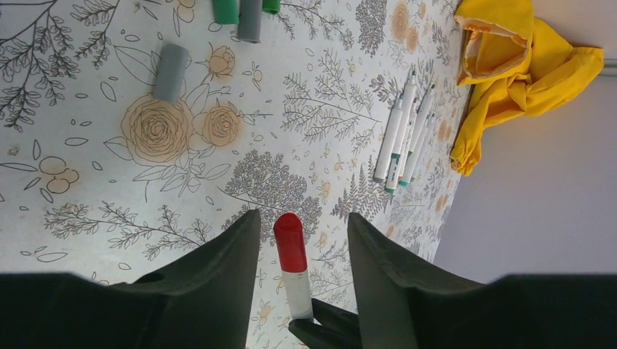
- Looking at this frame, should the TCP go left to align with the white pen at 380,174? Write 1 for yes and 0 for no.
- 0
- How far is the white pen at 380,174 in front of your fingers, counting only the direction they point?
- 17.1 centimetres.
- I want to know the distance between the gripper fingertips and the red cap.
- 1.7 centimetres.
